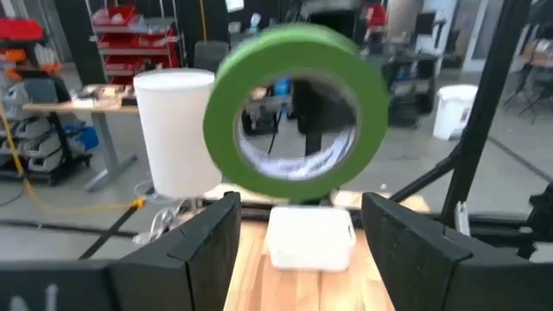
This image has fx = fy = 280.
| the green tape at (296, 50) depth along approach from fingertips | 2.6 in |
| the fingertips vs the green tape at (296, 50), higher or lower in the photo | lower |
